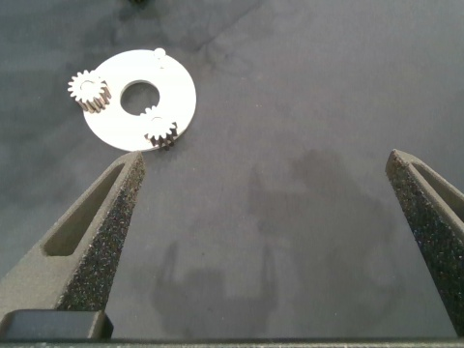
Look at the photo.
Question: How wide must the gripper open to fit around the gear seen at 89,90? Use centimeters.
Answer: 4.7 cm.

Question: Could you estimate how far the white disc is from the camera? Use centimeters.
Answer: 39.8 cm.

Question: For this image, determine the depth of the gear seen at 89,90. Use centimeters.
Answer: 36.9 cm.

